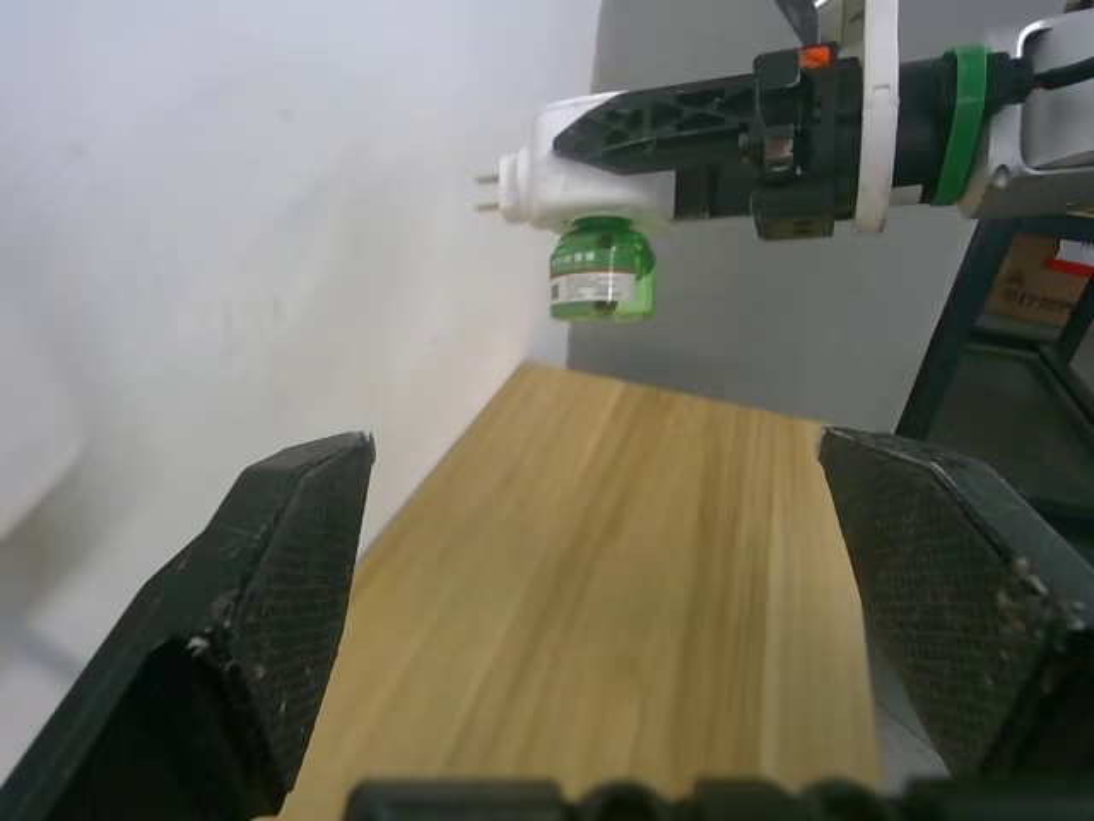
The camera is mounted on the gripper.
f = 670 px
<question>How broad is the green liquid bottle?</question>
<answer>0.037m</answer>
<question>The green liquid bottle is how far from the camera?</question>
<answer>0.233m</answer>
